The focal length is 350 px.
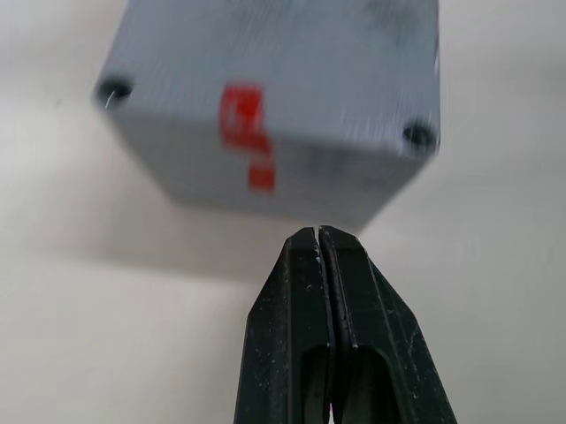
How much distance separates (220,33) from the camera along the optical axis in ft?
0.277

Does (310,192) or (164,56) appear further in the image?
(310,192)

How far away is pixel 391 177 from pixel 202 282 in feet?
0.221

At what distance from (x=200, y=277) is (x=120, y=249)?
0.097ft

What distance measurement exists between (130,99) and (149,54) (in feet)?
0.043

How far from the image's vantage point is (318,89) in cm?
8.0

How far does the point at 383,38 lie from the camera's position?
87mm

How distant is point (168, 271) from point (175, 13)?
76 mm

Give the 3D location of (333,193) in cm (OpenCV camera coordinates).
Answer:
(1.5, -0.5, 10.1)

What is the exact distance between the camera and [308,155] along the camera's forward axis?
0.082 meters

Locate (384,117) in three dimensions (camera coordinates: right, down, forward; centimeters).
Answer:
(2.3, -2.1, 7.8)

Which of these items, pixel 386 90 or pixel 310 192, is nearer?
pixel 386 90

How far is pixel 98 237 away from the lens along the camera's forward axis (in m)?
0.118

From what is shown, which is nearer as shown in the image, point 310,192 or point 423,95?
point 423,95

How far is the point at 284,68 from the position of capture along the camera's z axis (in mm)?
81

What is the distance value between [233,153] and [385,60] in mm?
44

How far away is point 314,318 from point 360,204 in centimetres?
5.3

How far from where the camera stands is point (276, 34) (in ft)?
0.279

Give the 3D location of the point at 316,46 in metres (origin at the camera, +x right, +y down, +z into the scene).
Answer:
(0.008, -0.040, 0.084)

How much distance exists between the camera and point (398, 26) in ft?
0.292

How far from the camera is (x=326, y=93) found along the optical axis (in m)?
0.080
